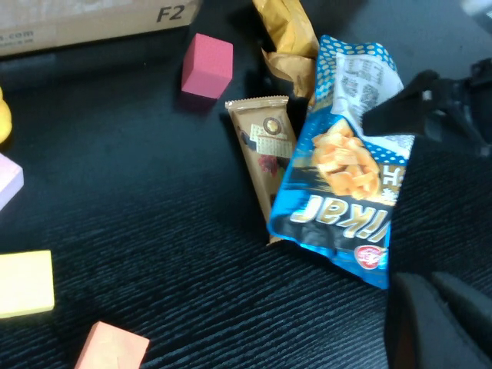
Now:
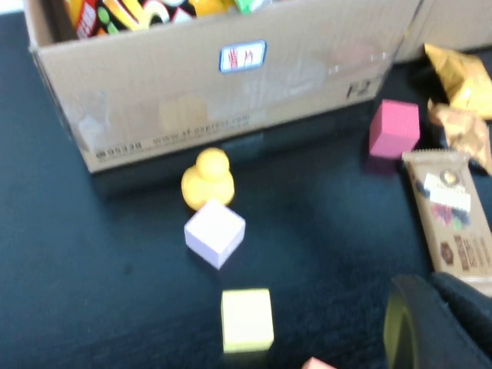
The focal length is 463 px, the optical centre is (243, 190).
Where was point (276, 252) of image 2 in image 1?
[66, 200]
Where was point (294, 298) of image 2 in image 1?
[86, 251]
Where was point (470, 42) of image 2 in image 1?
out of view
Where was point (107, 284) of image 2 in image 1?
out of view
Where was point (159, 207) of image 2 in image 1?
out of view
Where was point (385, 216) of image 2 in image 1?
[193, 158]
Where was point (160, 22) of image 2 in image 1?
out of view
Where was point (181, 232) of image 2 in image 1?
out of view
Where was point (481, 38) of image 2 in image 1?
out of view
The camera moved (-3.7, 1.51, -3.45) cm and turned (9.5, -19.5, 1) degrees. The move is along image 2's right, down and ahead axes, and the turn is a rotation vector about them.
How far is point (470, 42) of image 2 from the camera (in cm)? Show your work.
Match in image 1: out of view, so can't triangulate
Depth ≈ 52.9 cm
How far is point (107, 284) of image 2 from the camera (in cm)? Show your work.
Match in image 1: out of view, so can't triangulate
Depth ≈ 38.7 cm
